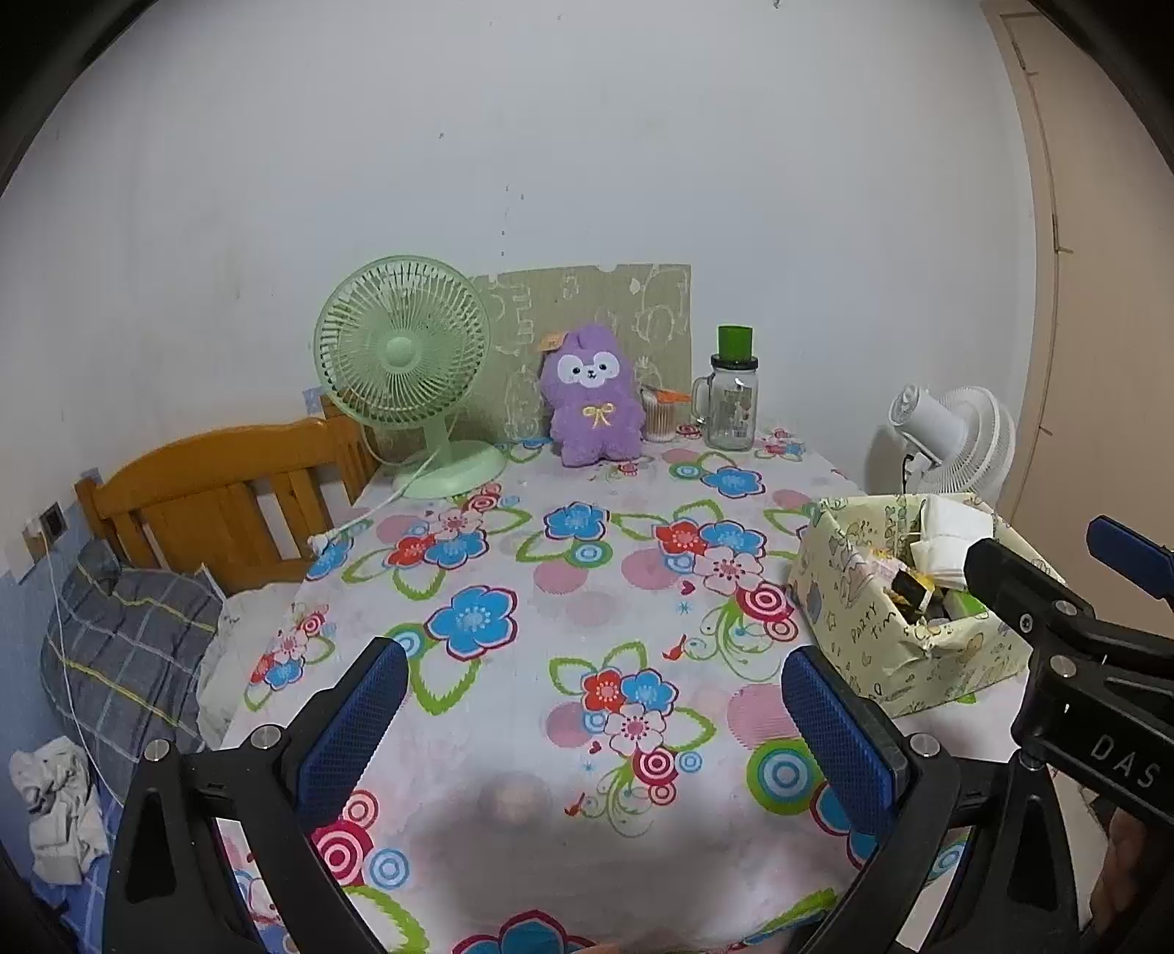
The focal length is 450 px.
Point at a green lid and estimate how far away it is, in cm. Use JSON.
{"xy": [735, 339], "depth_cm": 59.9}
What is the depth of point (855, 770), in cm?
6.6
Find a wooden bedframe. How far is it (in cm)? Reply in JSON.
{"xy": [210, 501], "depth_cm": 68.2}
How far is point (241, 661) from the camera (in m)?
0.43
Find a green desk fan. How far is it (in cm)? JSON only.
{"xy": [401, 336], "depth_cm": 44.8}
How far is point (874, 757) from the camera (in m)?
0.06
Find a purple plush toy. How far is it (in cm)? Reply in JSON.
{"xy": [588, 385], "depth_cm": 63.2}
